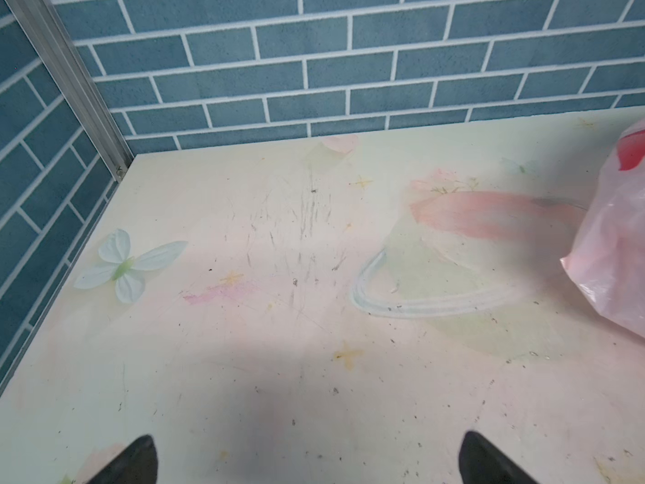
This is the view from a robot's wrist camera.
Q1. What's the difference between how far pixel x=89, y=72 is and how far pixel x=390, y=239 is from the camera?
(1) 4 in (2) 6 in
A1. 1

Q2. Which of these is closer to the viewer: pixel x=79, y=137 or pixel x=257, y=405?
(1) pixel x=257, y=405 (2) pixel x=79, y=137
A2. 1

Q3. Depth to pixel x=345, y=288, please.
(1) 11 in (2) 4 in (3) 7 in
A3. 1

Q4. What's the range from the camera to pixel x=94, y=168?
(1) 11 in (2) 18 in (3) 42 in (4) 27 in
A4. 2

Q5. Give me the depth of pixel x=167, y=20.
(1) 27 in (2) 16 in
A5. 2

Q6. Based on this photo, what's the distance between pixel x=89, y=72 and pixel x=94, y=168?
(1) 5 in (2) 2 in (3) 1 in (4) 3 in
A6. 1

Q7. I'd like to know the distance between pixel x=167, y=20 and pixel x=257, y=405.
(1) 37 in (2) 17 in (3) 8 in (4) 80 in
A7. 2

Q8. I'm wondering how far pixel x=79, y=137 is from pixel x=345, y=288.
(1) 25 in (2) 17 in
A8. 2

